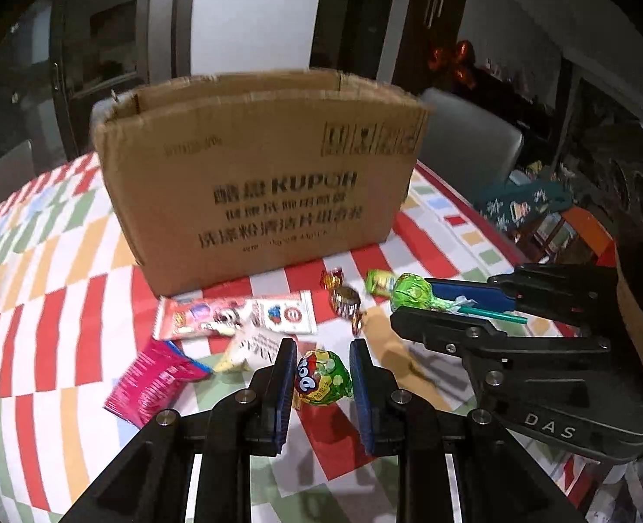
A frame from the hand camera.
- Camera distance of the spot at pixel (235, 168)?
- From the viewpoint of this photo, the spot at pixel (235, 168) is 14.7 centimeters away.
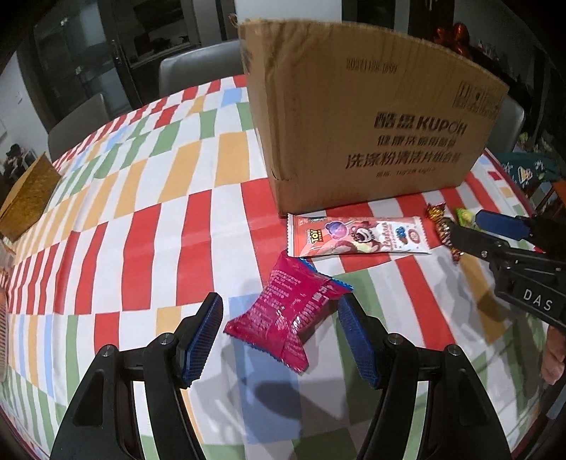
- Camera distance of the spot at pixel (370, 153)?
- From the viewpoint of this photo, the spot at pixel (370, 153) is 13.8 centimeters away.
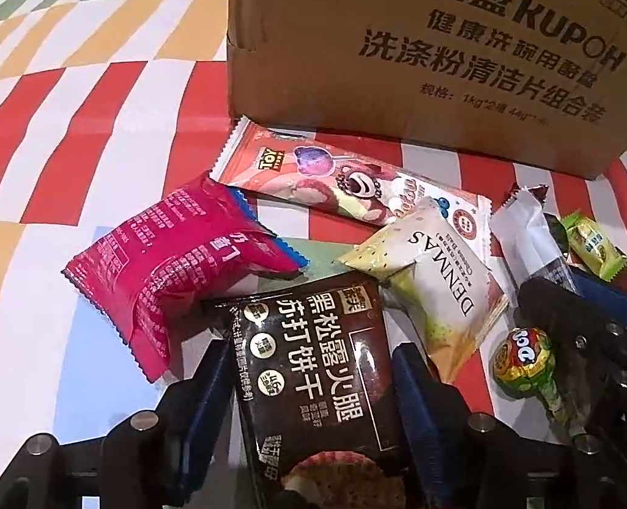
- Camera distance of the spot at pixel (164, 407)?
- From the viewpoint of this photo, the spot at pixel (164, 407) is 8.5 centimeters away.
